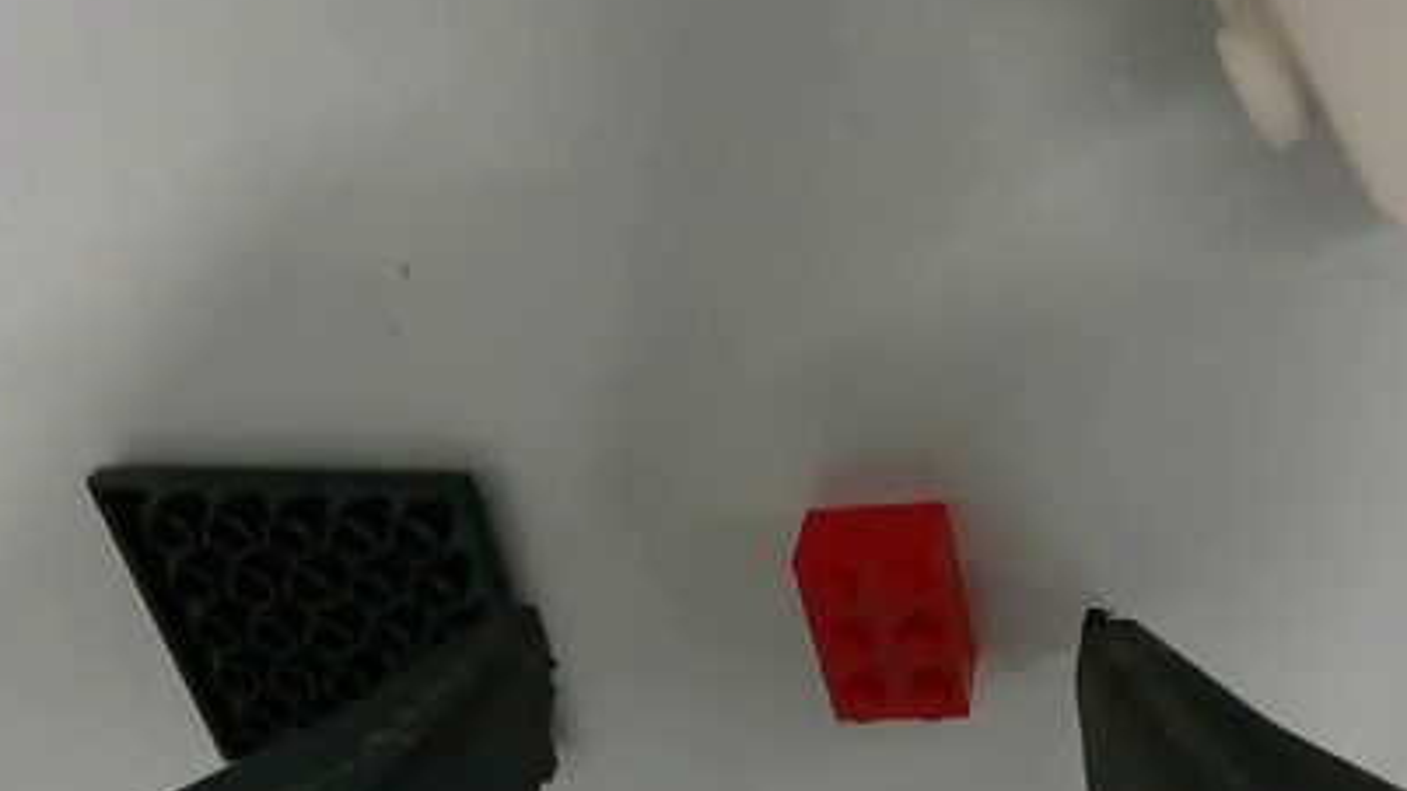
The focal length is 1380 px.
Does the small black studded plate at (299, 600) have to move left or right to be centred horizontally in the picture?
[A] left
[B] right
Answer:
[B] right
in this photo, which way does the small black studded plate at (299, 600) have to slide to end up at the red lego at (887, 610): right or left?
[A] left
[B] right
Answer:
[B] right
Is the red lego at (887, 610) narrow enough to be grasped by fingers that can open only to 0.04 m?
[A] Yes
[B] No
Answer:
[A] Yes
